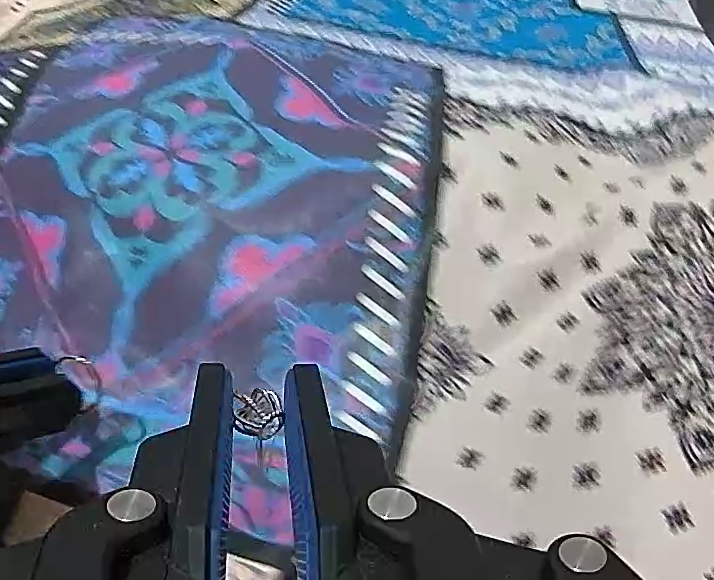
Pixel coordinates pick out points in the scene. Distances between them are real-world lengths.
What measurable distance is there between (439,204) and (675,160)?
99 mm

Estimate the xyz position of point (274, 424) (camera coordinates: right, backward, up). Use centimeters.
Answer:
(-2.6, -19.9, -4.4)

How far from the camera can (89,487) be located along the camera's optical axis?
0.179 metres

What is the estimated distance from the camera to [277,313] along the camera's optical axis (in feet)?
0.695

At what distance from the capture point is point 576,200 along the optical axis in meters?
0.226

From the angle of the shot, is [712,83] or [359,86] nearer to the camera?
[359,86]

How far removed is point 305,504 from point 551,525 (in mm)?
82

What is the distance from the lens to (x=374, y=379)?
204 millimetres

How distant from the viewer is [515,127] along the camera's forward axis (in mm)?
249

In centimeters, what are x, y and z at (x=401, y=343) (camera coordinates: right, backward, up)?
(1.5, -20.8, -1.8)

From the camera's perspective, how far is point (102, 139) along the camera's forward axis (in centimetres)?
24.4

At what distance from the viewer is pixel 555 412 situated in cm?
16.6

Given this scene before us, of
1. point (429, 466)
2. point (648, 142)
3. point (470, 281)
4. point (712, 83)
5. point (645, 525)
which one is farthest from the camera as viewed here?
point (712, 83)

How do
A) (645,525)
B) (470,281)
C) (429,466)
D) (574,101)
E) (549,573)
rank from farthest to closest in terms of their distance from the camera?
(574,101), (470,281), (429,466), (645,525), (549,573)

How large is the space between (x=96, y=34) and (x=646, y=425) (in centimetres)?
32.6

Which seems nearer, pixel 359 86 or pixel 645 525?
pixel 645 525

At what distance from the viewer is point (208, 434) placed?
0.095 meters

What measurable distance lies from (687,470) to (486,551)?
82mm

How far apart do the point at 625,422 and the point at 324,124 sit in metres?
0.169

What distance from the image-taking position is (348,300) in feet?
0.700

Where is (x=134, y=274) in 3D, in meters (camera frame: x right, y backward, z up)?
(-0.082, -0.220, 0.005)

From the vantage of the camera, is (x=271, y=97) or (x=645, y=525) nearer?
(x=645, y=525)

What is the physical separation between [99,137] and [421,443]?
0.600ft
